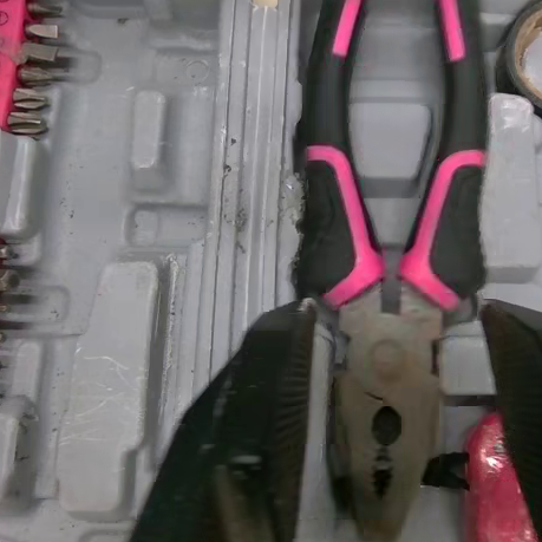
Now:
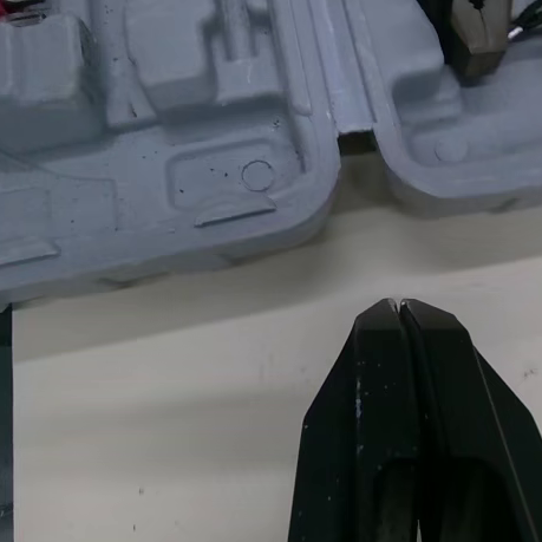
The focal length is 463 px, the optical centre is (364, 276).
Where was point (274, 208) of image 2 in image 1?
out of view
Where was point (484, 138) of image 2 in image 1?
out of view
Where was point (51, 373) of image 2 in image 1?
out of view
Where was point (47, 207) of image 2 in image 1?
out of view
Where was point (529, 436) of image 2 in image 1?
on the gripper
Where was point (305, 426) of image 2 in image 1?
on the gripper
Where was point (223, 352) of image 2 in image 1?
out of view
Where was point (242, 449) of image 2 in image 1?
out of view
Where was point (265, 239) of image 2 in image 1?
out of view
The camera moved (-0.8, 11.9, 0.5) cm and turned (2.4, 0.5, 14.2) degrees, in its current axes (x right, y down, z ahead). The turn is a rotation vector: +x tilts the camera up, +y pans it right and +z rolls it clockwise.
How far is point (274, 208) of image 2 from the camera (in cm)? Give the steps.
Same point in image 1: out of view, so can't triangulate
Estimated depth ≈ 8.8 cm
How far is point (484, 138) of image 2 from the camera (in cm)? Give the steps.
Same point in image 1: out of view, so can't triangulate
Estimated depth ≈ 11.1 cm
